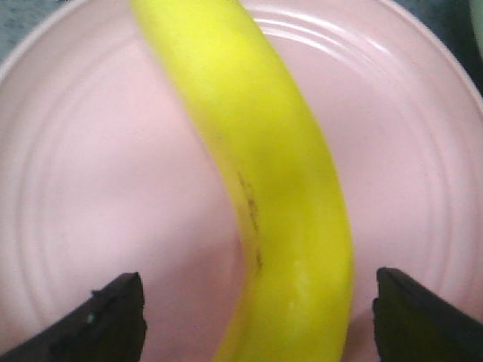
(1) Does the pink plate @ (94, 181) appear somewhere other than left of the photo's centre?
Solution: no
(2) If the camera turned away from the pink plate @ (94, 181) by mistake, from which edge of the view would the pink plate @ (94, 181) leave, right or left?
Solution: left
